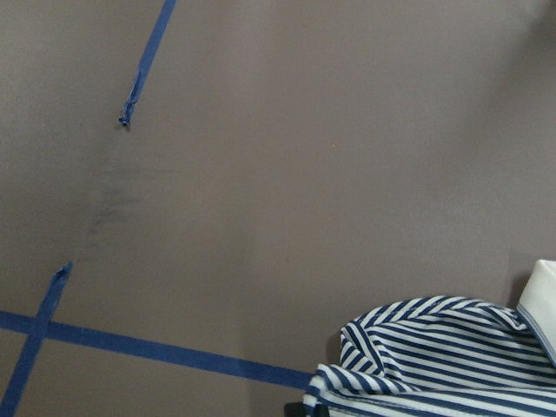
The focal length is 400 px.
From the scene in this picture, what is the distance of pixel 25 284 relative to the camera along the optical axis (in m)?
0.26

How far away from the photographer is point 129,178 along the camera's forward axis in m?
0.29

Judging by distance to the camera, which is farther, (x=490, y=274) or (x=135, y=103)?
(x=135, y=103)

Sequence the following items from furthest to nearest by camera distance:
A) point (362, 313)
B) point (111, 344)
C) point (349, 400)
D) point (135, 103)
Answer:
point (135, 103) > point (362, 313) > point (111, 344) > point (349, 400)

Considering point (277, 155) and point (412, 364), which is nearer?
point (412, 364)

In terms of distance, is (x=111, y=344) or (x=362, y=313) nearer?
(x=111, y=344)

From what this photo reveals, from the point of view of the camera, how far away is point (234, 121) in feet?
1.04

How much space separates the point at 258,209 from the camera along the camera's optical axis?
29.1 cm

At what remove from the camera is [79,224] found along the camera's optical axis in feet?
0.91

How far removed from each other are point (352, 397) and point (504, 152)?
23.6 cm

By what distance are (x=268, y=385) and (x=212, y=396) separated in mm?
34

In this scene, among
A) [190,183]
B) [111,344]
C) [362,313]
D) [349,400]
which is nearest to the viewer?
[349,400]

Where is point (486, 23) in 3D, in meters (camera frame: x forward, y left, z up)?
(0.382, -0.198, 0.178)

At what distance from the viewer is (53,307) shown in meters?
0.25

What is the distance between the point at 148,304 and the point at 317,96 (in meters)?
0.21

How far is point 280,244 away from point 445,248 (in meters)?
0.12

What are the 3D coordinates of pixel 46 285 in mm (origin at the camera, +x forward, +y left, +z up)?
(259, 149, -48)

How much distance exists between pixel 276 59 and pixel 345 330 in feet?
0.74

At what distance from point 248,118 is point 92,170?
122 millimetres

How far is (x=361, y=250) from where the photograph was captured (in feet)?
0.94

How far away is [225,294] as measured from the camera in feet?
0.87

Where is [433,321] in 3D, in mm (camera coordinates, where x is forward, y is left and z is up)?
(266, -102, -73)

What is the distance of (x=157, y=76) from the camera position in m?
0.33
